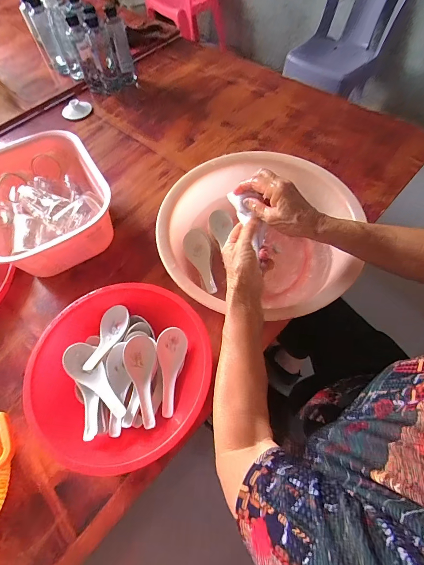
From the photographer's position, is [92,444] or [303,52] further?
[303,52]

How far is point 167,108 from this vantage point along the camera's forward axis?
84.0 cm

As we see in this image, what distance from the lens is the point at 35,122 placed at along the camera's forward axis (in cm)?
79.8

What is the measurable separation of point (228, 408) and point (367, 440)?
12.8cm

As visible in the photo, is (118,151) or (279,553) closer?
(279,553)

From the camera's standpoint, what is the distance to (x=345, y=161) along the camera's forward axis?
0.697m

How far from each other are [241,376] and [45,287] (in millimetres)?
432

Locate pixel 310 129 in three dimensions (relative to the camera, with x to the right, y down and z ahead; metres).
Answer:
(0.251, -0.390, 0.751)

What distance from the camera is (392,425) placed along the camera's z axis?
252 millimetres

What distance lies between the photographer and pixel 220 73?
0.877 metres

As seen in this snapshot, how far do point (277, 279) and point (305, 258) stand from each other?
0.250 feet

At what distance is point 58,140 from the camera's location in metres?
0.597

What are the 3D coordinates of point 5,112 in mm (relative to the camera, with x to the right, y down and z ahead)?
(-593, -491, 851)

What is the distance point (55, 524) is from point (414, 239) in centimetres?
58.7

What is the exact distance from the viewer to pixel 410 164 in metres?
0.675

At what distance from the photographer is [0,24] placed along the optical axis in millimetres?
1192

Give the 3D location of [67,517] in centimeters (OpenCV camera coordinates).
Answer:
(-19.0, 31.0, 38.9)

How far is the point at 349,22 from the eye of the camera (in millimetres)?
1354

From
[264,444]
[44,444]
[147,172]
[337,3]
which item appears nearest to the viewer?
[264,444]

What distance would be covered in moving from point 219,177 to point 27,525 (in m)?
0.601

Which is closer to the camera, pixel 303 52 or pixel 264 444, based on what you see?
pixel 264 444

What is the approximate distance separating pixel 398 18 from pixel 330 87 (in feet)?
1.038

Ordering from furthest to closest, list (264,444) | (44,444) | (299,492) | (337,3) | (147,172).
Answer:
(337,3) → (147,172) → (44,444) → (264,444) → (299,492)
